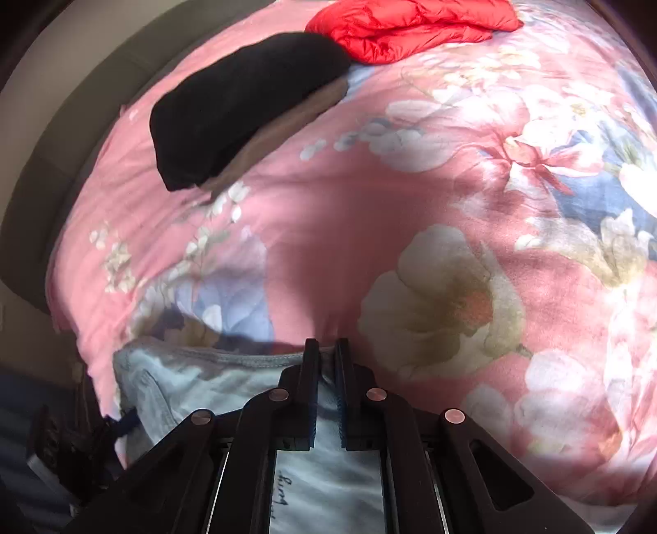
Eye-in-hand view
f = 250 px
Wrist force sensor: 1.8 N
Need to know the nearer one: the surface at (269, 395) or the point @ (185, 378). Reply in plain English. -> The nearer to the camera, of the surface at (269, 395) and the point @ (185, 378), is the surface at (269, 395).
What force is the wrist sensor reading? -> 1.8 N
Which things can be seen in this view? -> There is a red quilted item, a black cloth item, a brownish cloth item and a pale blue-grey garment on floral bedding, with black gripper jaws in front.
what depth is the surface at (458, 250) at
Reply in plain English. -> From the viewpoint of this photo, the surface at (458, 250) is 0.106 meters away.
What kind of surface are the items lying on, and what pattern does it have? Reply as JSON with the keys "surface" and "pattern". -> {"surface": "bed", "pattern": "floral"}
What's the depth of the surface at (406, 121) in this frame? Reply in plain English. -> Relative to the camera, the surface at (406, 121) sits at a depth of 0.152 meters.
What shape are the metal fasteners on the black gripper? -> The fasteners look round.
